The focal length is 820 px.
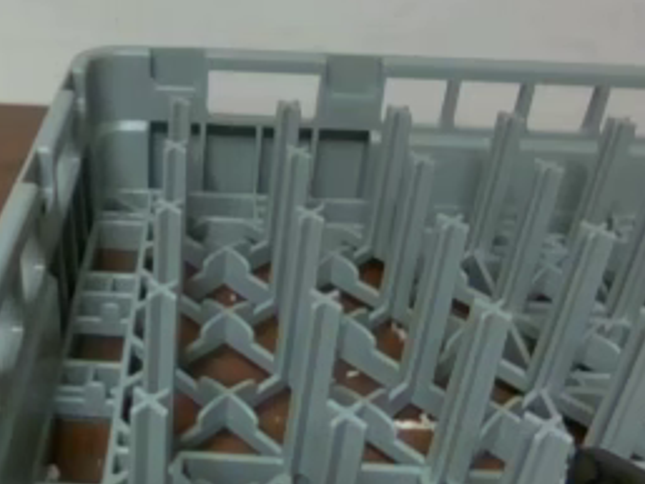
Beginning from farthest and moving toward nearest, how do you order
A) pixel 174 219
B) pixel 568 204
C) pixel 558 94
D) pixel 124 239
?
pixel 558 94 → pixel 568 204 → pixel 124 239 → pixel 174 219

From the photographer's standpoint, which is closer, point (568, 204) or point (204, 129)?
point (204, 129)

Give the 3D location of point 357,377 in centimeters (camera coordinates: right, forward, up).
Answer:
(1.3, 36.8, -5.9)

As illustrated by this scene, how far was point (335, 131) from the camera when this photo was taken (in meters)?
0.47

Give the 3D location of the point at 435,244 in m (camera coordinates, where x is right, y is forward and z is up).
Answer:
(0.040, 0.323, -0.001)

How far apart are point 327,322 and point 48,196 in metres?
0.13

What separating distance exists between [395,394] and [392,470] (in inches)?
1.70

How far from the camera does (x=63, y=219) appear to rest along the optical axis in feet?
1.13

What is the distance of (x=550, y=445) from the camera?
233 mm

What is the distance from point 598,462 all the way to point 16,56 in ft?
1.86

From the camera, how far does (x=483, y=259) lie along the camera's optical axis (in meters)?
0.45

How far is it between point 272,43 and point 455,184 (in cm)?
18.9

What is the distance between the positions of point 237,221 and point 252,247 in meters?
0.02

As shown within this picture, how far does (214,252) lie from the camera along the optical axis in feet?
1.38

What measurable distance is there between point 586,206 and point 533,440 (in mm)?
282

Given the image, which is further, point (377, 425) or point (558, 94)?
point (558, 94)

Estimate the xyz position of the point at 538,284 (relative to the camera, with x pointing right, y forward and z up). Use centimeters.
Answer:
(10.5, 44.2, -2.1)

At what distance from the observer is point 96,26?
1.874 ft

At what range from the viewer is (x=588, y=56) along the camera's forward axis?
624 millimetres

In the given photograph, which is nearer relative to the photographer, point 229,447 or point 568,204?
point 229,447

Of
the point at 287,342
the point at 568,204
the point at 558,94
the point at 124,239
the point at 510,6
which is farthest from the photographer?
the point at 510,6

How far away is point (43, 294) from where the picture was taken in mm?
302

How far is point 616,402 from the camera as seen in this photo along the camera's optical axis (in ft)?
1.06
